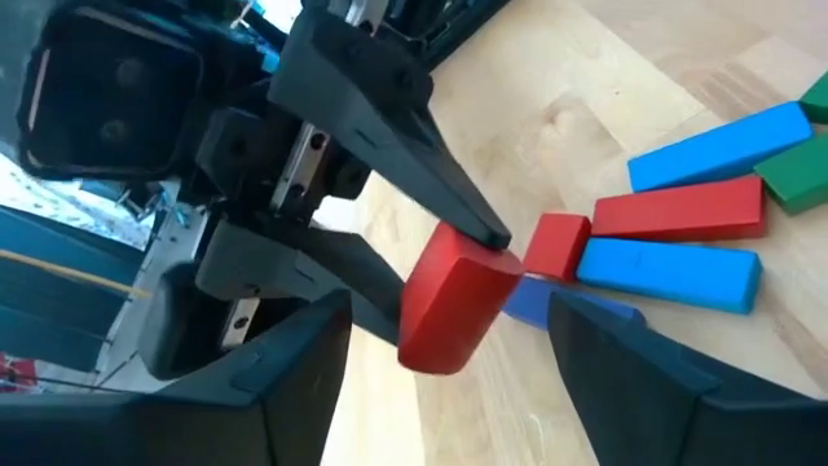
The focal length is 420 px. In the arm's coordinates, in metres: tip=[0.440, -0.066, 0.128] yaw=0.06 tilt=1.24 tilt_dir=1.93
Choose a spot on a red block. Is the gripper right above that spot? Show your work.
Red block: pixel (456, 297)
Going straight down, the gripper lands at: (456, 310)
Error right in the picture ~ 0.010 m
Error up in the picture ~ -0.008 m (measured parallel to the ground, though from here the point appears above the landing spot)
Picture right, in the arm's axes = (cos(yaw), sin(yaw)) = (cos(0.06), sin(0.06)) = (0.998, 0.060)
Picture up, in the arm's axes = (-sin(yaw), cos(yaw)) = (-0.060, 0.998)
Move = error right * picture right + error up * picture up = 0.010 * (0.998, 0.060) + (-0.008) * (-0.060, 0.998) = (0.010, -0.007) m
Target = tip + move = (0.440, -0.066) + (0.010, -0.007) = (0.450, -0.073) m
Distance to move = sqrt(0.010**2 + (-0.007)**2) = 0.012 m
Lined up (within 0.02 m)? 0.012 < 0.02, so yes
